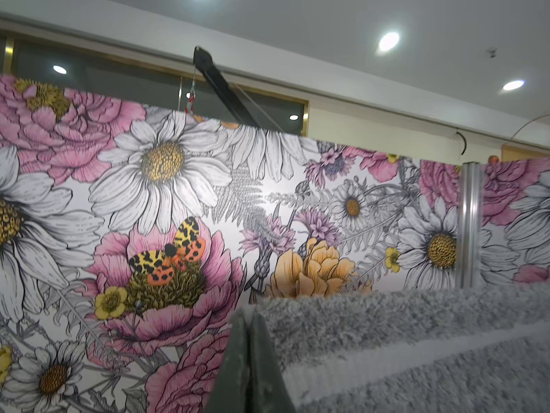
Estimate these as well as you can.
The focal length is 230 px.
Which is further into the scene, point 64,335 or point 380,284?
Point 380,284.

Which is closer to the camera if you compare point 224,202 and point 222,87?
Point 224,202.

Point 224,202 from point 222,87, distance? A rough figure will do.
Approximately 66 cm.

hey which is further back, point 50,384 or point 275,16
Point 275,16.

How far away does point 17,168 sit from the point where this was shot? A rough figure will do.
Approximately 37 cm.

